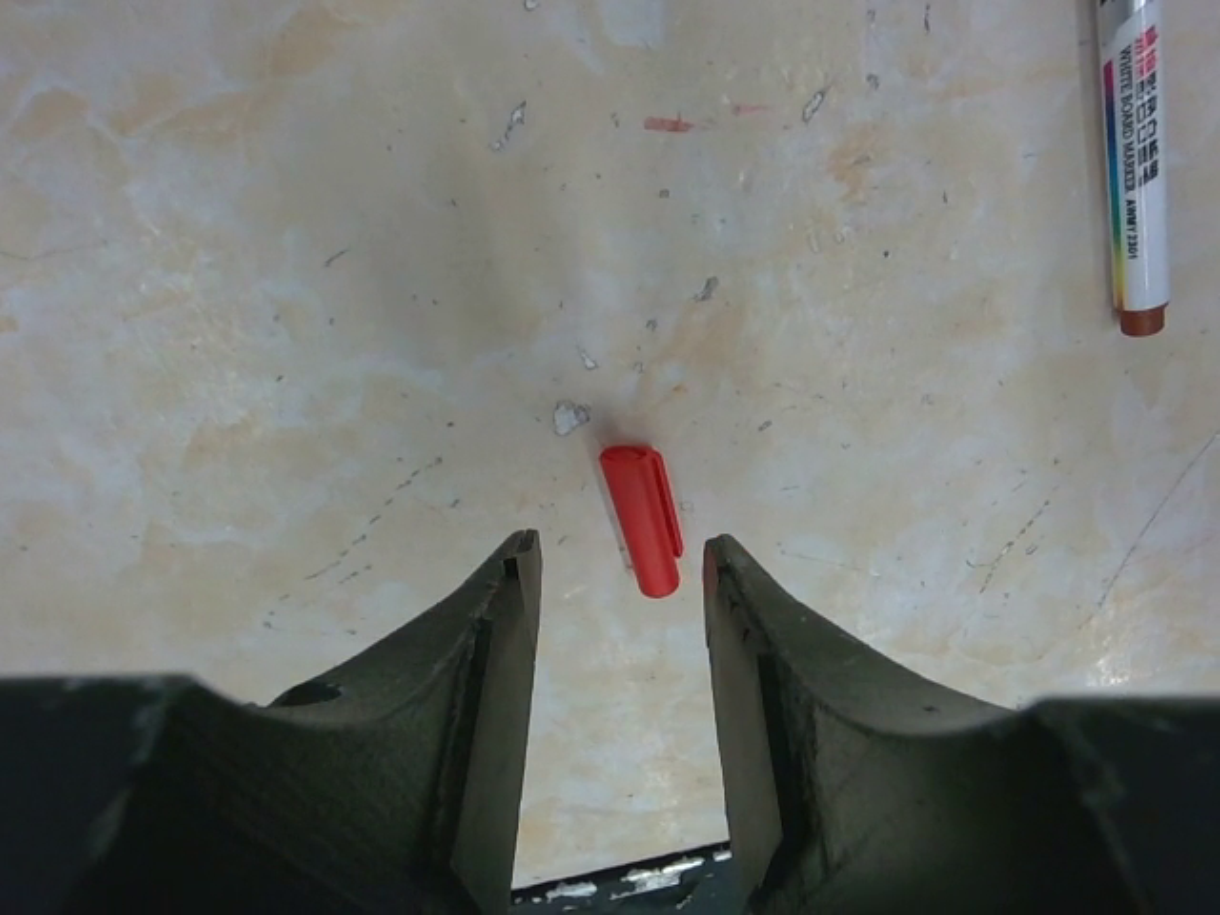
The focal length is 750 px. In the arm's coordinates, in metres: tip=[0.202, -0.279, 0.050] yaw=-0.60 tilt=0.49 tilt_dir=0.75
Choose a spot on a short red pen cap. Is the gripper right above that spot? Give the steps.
Short red pen cap: at (645, 521)
Spot straight below the gripper: (610, 486)
Error right in the image: about 0.009 m
Error up in the image: about -0.010 m
Image right, in the arm's axes = (cos(yaw), sin(yaw)) = (cos(-0.60), sin(-0.60)) = (0.825, -0.565)
Image up, in the arm's axes = (-sin(yaw), cos(yaw)) = (0.565, 0.825)
Move = error right * image right + error up * image up = 0.009 * (0.825, -0.565) + (-0.010) * (0.565, 0.825) = (0.002, -0.013) m
Target = tip + move = (0.202, -0.279) + (0.002, -0.013) = (0.204, -0.292) m
Length of the move = sqrt(0.002^2 + (-0.013)^2) = 0.013 m
Lined up (within 0.02 m)? 0.013 < 0.02, so yes
